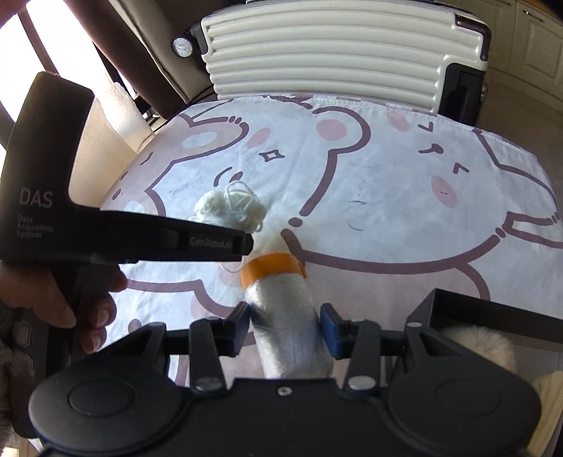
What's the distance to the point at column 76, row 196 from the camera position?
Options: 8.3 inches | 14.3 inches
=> 14.3 inches
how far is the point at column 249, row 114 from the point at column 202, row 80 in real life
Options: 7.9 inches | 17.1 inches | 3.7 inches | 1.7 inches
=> 7.9 inches
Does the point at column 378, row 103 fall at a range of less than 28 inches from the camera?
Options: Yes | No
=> Yes
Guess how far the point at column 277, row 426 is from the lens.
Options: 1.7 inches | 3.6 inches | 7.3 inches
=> 1.7 inches
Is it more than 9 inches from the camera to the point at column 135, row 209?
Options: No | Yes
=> Yes
